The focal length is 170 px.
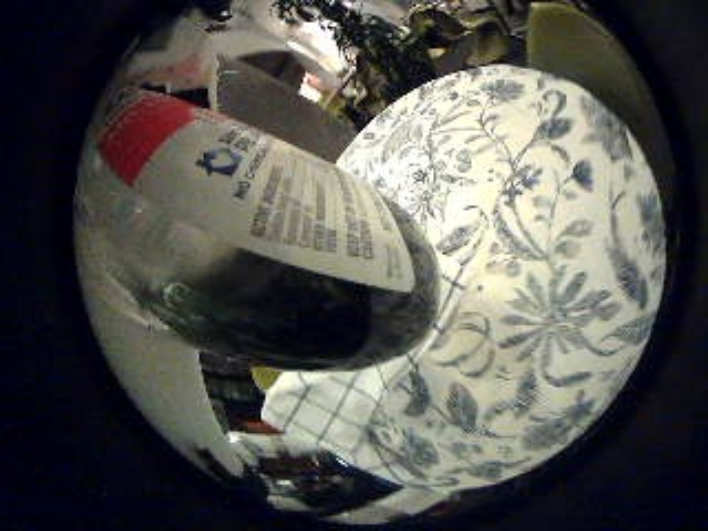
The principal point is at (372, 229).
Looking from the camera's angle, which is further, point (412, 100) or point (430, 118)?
point (412, 100)

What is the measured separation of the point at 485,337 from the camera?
0.129m

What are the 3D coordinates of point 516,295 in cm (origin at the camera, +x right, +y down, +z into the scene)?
(13.8, 7.2, 12.4)

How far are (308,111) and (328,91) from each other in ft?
10.198

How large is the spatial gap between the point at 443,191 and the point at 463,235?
76 mm

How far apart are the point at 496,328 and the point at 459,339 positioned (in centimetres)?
4.4

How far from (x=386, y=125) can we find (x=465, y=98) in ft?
0.807

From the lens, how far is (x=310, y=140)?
1.432 m

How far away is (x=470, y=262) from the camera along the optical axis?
17.2 centimetres

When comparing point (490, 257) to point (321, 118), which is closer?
point (490, 257)

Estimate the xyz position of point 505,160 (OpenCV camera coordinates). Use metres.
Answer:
(0.166, -0.080, 0.172)

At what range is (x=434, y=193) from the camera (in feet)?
0.795

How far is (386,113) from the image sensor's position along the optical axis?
471 mm

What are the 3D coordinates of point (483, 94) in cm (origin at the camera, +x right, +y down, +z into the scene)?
(19.6, -23.6, 22.0)

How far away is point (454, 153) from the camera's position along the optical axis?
0.237 metres

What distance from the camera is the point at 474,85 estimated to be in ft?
0.784

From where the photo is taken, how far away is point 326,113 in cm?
144.3

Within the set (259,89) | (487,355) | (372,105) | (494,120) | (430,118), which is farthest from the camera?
(372,105)

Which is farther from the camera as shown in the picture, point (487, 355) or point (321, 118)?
point (321, 118)

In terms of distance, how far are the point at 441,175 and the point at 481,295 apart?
0.580ft

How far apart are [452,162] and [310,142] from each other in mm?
1576

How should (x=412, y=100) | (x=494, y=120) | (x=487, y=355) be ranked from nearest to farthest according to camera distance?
(x=487, y=355) < (x=494, y=120) < (x=412, y=100)

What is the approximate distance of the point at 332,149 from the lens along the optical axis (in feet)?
5.152
